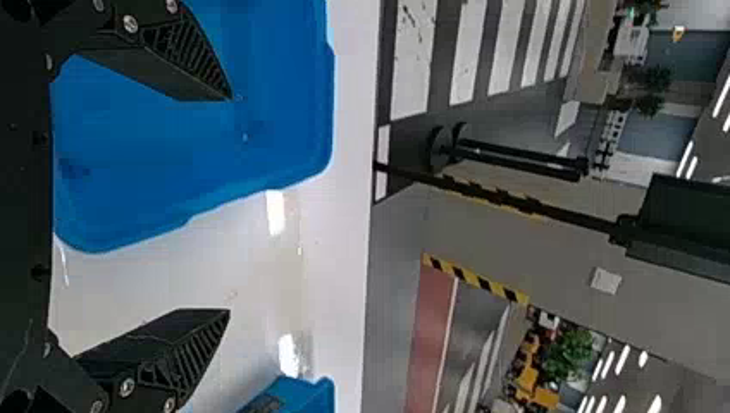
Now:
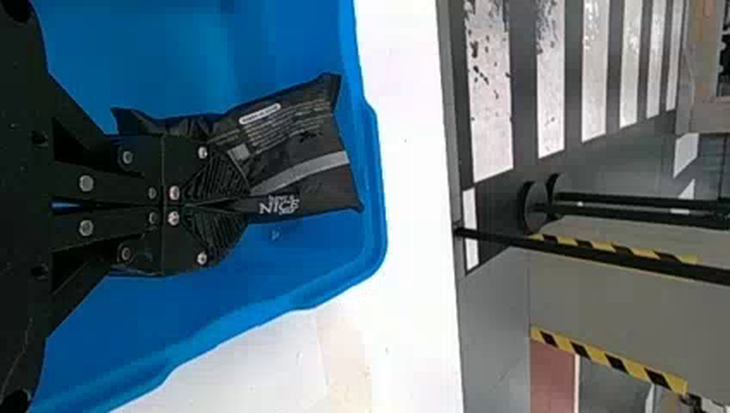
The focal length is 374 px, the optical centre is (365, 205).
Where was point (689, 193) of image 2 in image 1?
[564, 152]
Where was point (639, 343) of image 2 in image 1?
[503, 268]
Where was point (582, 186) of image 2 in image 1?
[481, 136]
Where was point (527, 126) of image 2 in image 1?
[444, 73]
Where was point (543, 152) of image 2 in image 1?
[454, 100]
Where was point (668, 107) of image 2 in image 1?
[562, 74]
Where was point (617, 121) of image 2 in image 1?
[519, 80]
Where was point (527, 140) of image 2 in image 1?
[442, 87]
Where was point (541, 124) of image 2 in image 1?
[456, 74]
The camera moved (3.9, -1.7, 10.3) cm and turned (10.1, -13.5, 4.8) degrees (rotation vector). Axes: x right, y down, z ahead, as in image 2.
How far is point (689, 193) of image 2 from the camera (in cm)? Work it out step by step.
In image 1: (564, 152)
Lens distortion: small
With the camera's turn undone = (564, 152) rotated by (-10.1, 13.5, -4.8) degrees = (688, 192)
Shift in x = 688 − 689 = -1 px, too small to triangulate
Depth by eye ≈ 628.0 cm
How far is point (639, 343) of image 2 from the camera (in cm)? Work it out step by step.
In image 1: (503, 268)
Lens distortion: small
With the camera's turn undone = (503, 268) rotated by (-10.1, 13.5, -4.8) degrees = (634, 334)
Shift in y = 334 − 343 = -9 px, too small to triangulate
Depth by eye ≈ 197.7 cm
